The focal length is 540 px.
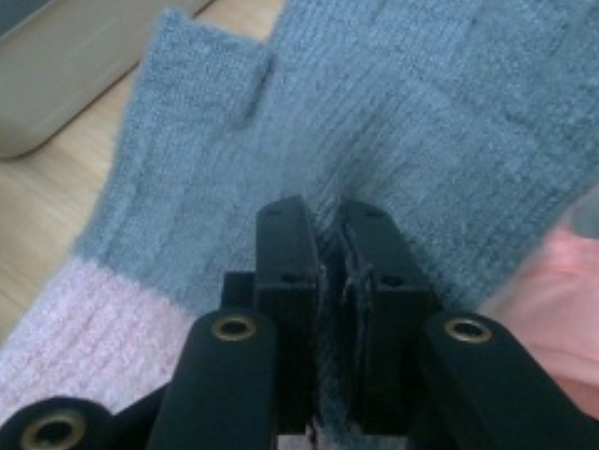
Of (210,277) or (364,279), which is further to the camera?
(210,277)

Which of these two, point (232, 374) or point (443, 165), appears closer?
point (232, 374)

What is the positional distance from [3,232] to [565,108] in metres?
0.257

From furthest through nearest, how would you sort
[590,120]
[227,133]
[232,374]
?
1. [227,133]
2. [590,120]
3. [232,374]

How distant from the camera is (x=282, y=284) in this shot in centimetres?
7.5

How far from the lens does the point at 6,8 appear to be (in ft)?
0.722

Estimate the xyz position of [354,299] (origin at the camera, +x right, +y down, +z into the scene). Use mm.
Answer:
(8, 11, 83)

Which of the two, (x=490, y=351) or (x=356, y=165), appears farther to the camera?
(x=356, y=165)

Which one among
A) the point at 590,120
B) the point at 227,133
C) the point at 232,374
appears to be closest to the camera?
the point at 232,374

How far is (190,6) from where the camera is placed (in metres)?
0.321

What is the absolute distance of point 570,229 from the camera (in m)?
0.218

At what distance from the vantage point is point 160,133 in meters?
0.124

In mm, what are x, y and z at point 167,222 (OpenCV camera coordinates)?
(-30, -1, 121)

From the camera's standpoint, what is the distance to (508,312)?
206 millimetres

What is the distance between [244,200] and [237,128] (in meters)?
0.018

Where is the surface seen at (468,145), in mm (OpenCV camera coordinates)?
(30, -14, 99)

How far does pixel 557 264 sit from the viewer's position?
209 millimetres

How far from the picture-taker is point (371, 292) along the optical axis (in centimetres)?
7.6

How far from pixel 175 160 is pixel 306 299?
0.061 m

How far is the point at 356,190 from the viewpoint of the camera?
0.104 meters

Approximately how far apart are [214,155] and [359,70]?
36mm

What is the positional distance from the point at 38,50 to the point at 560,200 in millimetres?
241

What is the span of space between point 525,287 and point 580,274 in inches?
0.74
